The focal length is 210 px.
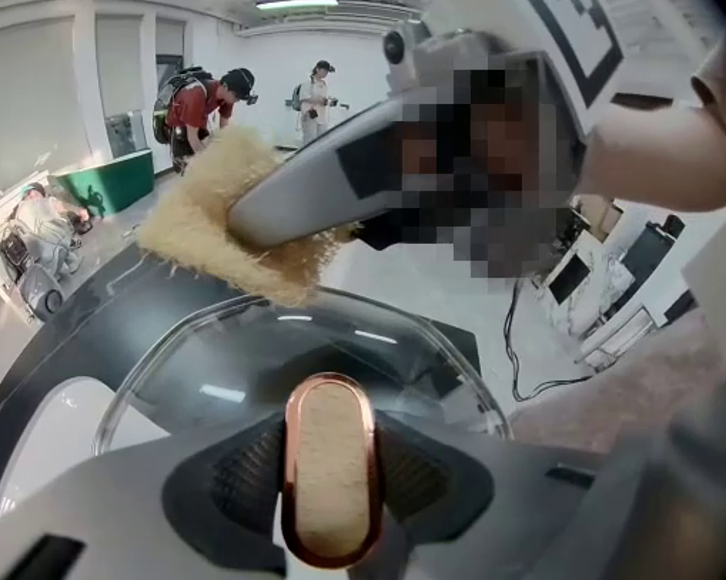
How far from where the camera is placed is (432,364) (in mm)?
188

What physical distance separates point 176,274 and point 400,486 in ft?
0.899

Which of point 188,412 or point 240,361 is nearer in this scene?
point 188,412

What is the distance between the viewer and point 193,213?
0.086 metres

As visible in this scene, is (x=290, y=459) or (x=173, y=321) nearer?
(x=290, y=459)

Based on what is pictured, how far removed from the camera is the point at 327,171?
0.269 ft

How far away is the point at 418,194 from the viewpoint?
0.089 metres

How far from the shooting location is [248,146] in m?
0.093

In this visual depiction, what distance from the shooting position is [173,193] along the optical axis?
8.0 cm

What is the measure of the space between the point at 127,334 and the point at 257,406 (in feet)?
0.488

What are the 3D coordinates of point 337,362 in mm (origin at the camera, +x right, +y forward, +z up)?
(-20, 167, -59)

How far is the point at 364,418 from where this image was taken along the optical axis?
0.067 m

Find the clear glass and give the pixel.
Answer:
[300,335]

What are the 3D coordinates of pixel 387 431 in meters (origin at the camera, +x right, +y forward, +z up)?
(0.009, 0.060, -0.044)

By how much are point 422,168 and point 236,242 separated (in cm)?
9.2

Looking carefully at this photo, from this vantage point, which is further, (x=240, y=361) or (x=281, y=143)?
(x=281, y=143)

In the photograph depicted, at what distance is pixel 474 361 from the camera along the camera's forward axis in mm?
203

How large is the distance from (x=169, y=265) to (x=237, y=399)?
19.3cm
